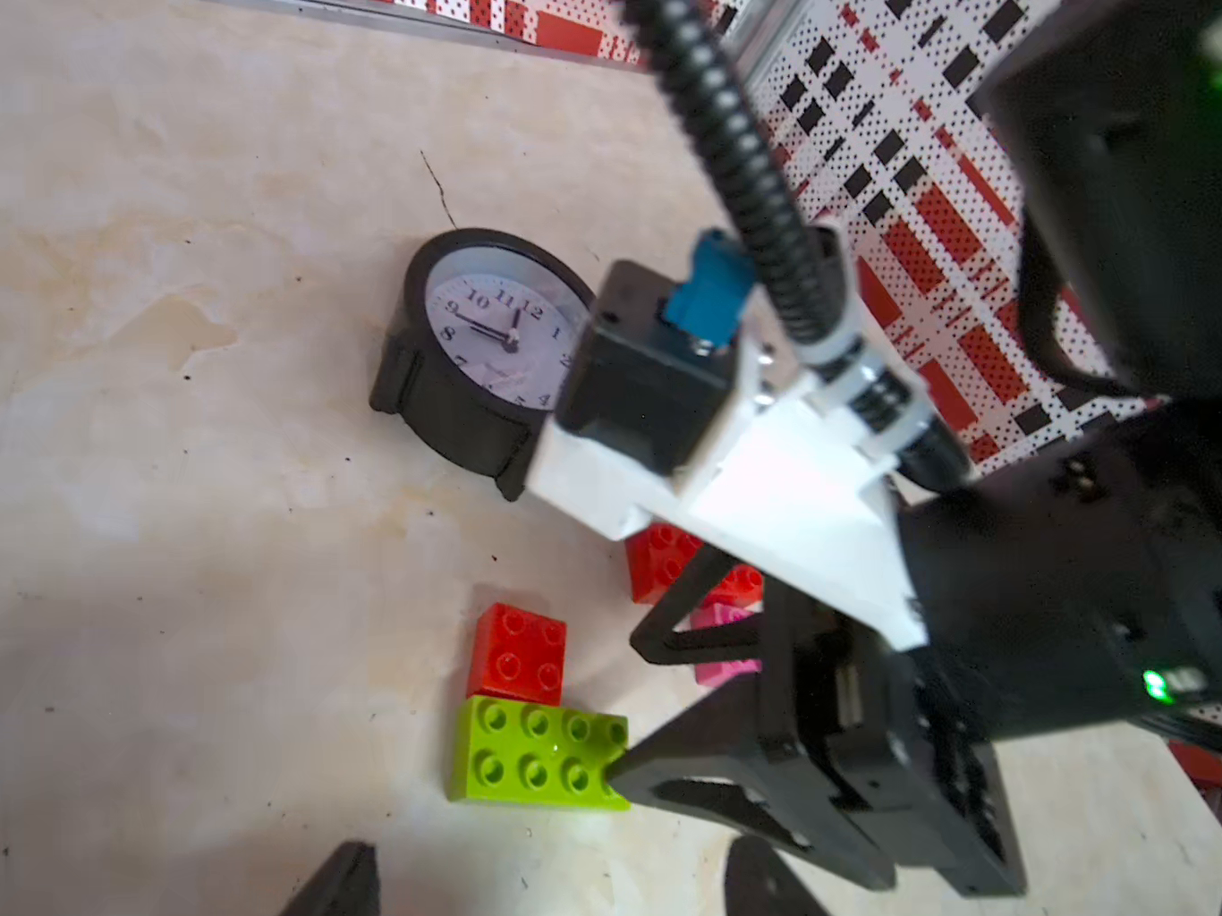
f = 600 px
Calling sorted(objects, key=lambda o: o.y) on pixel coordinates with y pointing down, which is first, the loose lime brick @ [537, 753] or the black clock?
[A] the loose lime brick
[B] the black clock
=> B
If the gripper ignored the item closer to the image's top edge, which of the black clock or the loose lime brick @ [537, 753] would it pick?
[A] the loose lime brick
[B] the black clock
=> A
